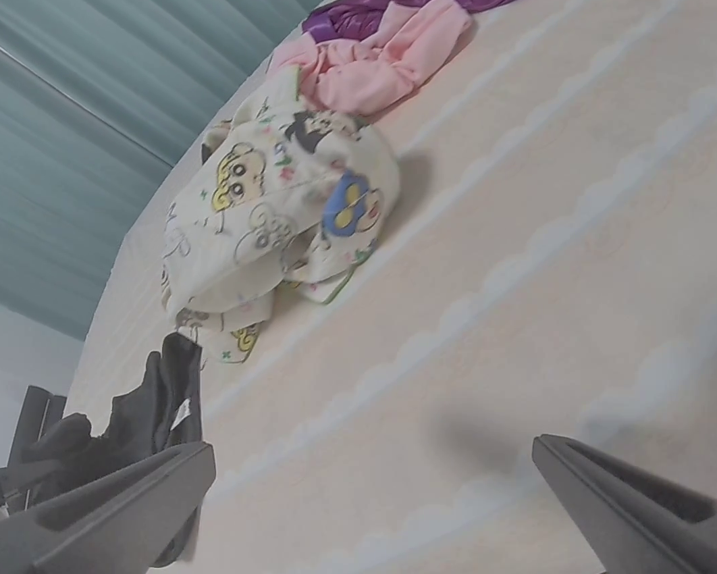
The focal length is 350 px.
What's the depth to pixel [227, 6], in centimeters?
Pixel [227, 6] sits about 117.8 cm away.
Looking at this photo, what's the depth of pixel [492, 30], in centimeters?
Maybe 25.9 cm.
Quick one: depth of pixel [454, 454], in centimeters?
The depth is 13.9 cm.
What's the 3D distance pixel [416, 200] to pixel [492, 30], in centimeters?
Around 19.4 cm.
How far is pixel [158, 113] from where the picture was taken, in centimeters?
Roughly 141.1 cm from the viewpoint.
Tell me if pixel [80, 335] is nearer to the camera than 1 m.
no
